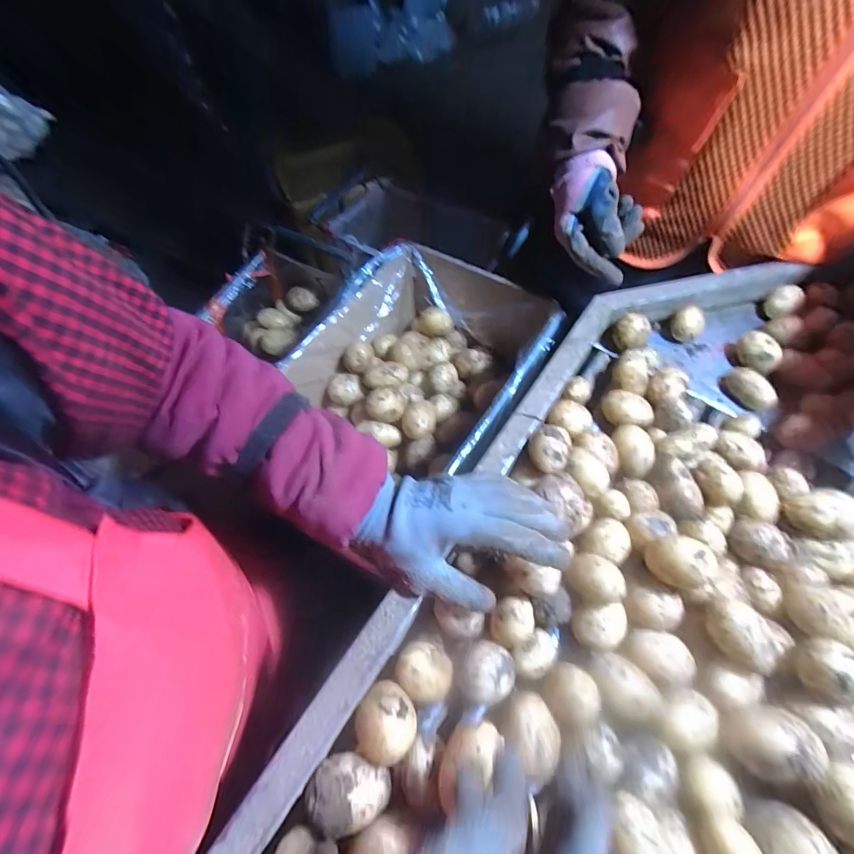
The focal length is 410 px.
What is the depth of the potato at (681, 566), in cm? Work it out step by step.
Opposite edges: (644, 561), (718, 562)
Real span ≈ 6.4 cm
Apparent span = √((718 − 644)² + (562 − 561)²) = 74 px
Depth = focal length × real span / apparent span = 410 × 6.4 / 74 = 35.5 cm
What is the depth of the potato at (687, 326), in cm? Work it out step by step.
Opposite edges: (687, 306), (687, 342)
Real span ≈ 4.9 cm
Apparent span = 342 − 306 = 36 px
Depth = focal length × real span / apparent span = 410 × 4.9 / 36 = 55.8 cm
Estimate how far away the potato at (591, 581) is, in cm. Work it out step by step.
Opposite edges: (564, 579), (624, 579)
Real span ≈ 5.2 cm
Apparent span = 624 − 564 = 60 px
Depth = focal length × real span / apparent span = 410 × 5.2 / 60 = 35.5 cm
